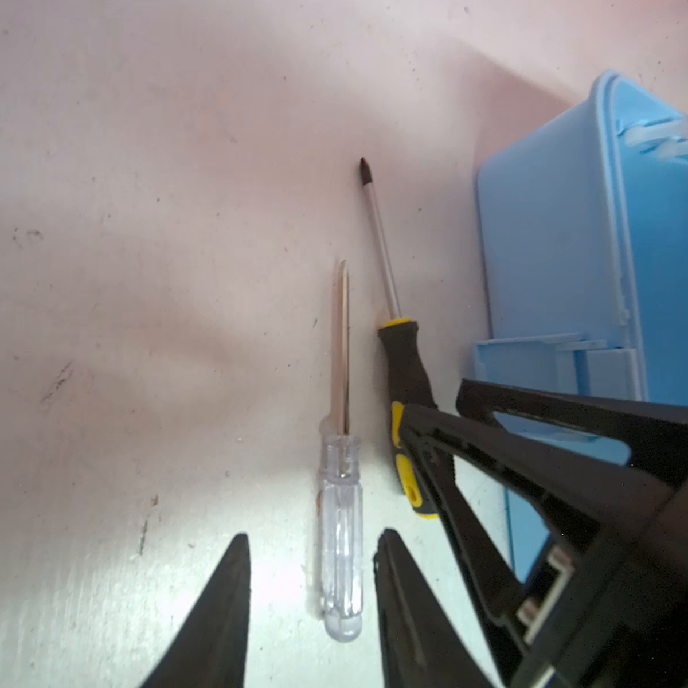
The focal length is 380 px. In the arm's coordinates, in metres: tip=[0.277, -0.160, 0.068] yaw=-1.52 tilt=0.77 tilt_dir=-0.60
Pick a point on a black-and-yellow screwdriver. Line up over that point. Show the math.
Black-and-yellow screwdriver: at (409, 383)
Spot straight below the gripper: (227, 501)
Error right in the image: about 0.077 m
Error up in the image: about 0.041 m
Image right, in the arm's axes = (cos(yaw), sin(yaw)) = (cos(-1.52), sin(-1.52)) = (0.051, -0.999)
Image up, in the arm's axes = (-sin(yaw), cos(yaw)) = (0.999, 0.051)
Move = error right * image right + error up * image up = 0.077 * (0.051, -0.999) + 0.041 * (0.999, 0.051) = (0.045, -0.075) m
New position = tip + move = (0.277, -0.160) + (0.045, -0.075) = (0.322, -0.235) m
Length of the move = sqrt(0.045^2 + (-0.075)^2) = 0.087 m
Lined up before the move (within 0.02 m)? 0.087 >= 0.02, so no
